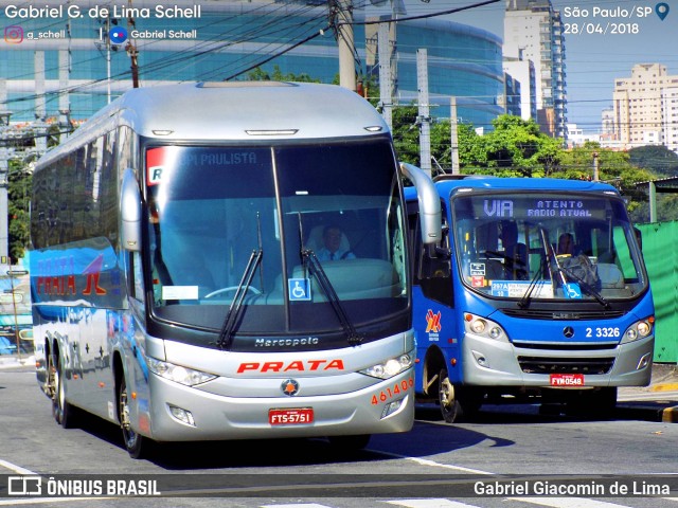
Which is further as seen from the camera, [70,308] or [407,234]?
[70,308]

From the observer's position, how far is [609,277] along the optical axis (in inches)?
658

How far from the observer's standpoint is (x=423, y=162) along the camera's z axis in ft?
127

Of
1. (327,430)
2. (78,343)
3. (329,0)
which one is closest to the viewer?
(327,430)

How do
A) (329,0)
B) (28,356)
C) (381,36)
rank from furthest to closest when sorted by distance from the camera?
(28,356) > (381,36) > (329,0)

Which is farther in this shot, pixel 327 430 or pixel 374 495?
pixel 327 430

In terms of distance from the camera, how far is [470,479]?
1065 cm

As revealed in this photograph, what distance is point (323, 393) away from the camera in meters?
11.6

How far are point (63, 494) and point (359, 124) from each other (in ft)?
14.1

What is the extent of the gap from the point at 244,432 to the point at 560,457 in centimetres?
290

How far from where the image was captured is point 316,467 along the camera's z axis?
11891 millimetres

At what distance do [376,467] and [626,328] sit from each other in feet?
18.6

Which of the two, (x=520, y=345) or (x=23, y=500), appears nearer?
(x=23, y=500)

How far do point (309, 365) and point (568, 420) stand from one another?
6.88 meters

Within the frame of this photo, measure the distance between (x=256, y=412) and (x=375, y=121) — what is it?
9.63ft

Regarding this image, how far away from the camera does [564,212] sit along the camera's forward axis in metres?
16.9

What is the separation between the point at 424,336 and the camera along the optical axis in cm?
1783

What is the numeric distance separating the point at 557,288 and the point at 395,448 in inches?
152

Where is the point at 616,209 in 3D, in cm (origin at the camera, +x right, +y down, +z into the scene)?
(343, -56, 1716)

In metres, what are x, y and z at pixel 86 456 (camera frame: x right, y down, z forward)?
(-2.42, 1.94, 13.24)

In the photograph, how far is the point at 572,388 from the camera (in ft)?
53.5

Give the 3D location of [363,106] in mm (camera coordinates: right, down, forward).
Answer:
(231, -1370, 12828)

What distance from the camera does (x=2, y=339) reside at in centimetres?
4406
